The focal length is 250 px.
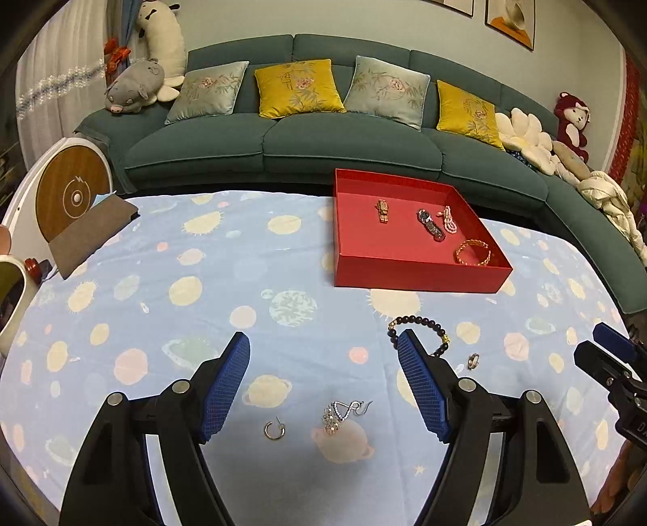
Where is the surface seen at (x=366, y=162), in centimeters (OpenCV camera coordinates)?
(15.3, -40.1, 84.9)

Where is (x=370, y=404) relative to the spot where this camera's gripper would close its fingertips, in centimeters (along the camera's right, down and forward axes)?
(4.0, 8.2, 6.7)

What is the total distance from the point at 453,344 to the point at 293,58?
62.62 inches

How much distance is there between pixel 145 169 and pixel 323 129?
791 millimetres

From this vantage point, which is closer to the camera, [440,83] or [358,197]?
[358,197]

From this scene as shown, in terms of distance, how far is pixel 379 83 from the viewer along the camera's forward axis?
98.6 cm

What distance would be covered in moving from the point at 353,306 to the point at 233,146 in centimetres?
83.9

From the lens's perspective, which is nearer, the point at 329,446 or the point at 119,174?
the point at 329,446

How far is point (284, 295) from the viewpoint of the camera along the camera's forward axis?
0.28 metres

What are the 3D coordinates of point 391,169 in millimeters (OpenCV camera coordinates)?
(251, -384, 867)

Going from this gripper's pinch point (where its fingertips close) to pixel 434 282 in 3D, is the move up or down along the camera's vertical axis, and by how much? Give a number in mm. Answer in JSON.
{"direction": "up", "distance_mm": 22}

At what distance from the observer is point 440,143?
0.91 meters

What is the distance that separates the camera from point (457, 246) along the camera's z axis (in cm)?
36.9

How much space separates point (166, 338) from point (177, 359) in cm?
3.1

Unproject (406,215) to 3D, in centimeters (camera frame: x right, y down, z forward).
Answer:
(14.4, -9.9, 41.9)

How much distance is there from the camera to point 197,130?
848 millimetres

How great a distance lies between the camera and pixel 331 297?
0.922ft

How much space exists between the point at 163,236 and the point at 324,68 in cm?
124.8

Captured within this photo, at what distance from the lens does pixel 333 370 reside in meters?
0.22

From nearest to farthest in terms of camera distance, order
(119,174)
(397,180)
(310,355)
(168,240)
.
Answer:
(310,355)
(168,240)
(397,180)
(119,174)

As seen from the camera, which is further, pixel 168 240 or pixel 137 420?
pixel 168 240

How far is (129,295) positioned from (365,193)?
427 mm

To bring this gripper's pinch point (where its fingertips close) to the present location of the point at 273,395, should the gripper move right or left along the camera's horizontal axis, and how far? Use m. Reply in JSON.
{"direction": "left", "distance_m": 0.045}

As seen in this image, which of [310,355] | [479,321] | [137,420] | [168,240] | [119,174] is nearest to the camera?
[137,420]

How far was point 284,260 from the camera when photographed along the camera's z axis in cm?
31.8

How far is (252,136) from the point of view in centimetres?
83.0

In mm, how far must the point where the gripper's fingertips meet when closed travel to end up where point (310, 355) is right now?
110
